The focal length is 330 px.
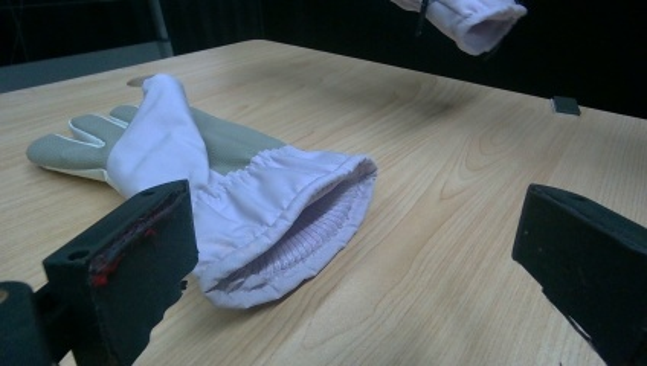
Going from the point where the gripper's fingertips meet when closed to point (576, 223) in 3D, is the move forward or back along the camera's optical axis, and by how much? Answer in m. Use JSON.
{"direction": "back", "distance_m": 0.042}

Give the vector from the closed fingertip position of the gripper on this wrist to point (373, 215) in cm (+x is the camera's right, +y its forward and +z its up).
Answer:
(2.0, 8.6, -1.3)

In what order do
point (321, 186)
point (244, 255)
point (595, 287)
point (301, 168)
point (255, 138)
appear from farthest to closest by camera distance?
point (255, 138)
point (301, 168)
point (321, 186)
point (244, 255)
point (595, 287)

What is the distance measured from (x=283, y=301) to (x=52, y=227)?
5.82 inches

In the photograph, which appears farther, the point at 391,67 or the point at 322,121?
the point at 391,67

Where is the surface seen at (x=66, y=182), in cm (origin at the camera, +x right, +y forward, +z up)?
(-18.0, 23.0, 0.0)

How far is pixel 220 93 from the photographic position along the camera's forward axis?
1.229 feet

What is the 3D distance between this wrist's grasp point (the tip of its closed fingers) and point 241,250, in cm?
5.0

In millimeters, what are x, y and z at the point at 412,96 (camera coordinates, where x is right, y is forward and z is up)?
(100, 362, 94)

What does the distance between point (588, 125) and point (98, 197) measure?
15.96 inches

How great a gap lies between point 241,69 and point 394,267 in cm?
38.0

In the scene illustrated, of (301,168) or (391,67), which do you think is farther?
(391,67)

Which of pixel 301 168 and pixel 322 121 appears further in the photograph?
pixel 322 121

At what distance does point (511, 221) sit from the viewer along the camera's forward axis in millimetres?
194

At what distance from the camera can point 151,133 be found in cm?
20.2

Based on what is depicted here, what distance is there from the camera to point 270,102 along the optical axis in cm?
35.0

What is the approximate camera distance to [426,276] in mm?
160

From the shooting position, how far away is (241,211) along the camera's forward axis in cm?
15.4

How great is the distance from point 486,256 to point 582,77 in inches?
12.94

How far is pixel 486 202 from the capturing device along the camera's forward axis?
210 mm

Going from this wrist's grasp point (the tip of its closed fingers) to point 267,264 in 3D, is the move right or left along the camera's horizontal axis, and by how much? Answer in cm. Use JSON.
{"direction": "left", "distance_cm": 3.5}

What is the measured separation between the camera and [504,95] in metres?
0.363

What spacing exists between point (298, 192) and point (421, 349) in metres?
0.087

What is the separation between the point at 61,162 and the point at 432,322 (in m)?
0.247

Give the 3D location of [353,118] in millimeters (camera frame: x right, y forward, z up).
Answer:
(30, 317, 62)

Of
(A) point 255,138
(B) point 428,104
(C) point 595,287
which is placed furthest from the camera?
(B) point 428,104

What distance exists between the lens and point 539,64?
39.4 cm
